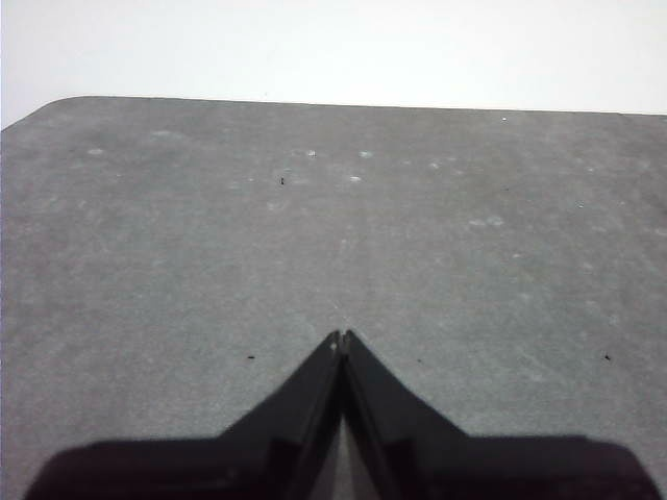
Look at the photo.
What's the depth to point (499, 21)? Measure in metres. 0.676 m
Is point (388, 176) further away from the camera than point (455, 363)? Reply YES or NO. YES
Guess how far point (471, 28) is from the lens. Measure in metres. 0.680 m
